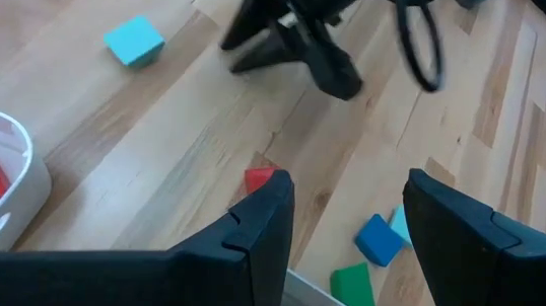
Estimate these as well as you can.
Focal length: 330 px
- Determine whether the blue cube at pixel column 379, row 242 is narrower than 6.6 centimetres.
- Yep
- Estimate the real-world distance between the light-blue block at pixel column 135, row 42 and the blue cube at pixel column 379, row 242. Measure in centimetres.
- Roughly 27.0 centimetres
- Would you mind estimating how wide the light-blue block at pixel column 135, row 42 is in centimetres?
- Roughly 3.7 centimetres
